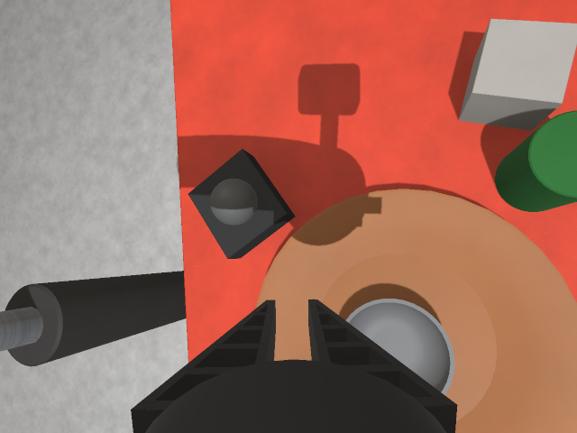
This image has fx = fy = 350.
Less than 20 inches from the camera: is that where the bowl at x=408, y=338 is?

yes

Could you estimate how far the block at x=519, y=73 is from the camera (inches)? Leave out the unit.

9.2

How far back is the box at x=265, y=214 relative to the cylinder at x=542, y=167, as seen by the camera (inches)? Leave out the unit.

3.9

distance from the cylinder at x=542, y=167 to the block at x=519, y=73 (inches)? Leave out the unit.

2.9

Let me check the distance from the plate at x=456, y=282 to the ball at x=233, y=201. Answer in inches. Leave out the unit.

7.5

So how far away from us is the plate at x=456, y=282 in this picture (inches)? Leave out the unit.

11.0

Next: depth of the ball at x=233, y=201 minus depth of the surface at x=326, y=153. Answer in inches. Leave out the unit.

-2.0

